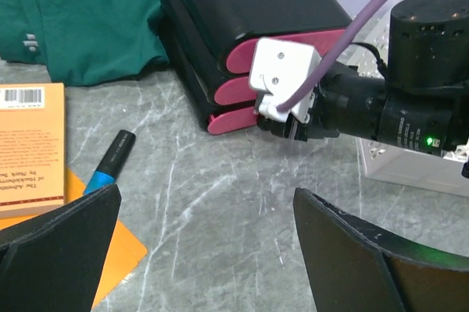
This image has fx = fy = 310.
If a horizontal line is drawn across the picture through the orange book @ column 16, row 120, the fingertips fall below it.
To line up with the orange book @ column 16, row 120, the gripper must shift left.
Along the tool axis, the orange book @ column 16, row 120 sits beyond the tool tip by 0.19 metres.
